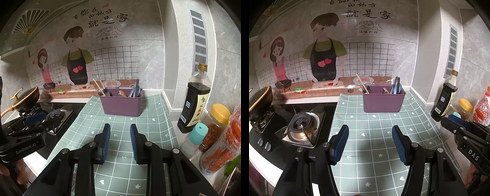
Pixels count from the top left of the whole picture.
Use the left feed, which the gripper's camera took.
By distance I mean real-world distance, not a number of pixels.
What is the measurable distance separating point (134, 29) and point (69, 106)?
1.784 feet

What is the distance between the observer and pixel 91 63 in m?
0.505

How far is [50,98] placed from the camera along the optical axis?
72.0 cm

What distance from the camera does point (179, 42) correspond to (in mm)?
211

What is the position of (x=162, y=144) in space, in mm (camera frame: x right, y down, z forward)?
(145, 145, 273)

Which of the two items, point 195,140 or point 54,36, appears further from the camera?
point 54,36

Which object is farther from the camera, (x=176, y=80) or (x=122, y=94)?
(x=122, y=94)

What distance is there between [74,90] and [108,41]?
42.5 cm

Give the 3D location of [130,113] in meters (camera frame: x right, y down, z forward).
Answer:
(0.047, 0.049, 0.412)

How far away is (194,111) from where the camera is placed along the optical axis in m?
0.232

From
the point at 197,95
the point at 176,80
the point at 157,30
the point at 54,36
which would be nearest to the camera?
the point at 197,95

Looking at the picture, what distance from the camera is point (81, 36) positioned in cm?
41.8

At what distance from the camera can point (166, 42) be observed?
13.19 inches

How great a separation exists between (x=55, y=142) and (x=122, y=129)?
0.983 ft

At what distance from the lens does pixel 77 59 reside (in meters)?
0.503

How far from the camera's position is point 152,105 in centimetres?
46.8

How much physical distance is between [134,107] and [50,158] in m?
0.407
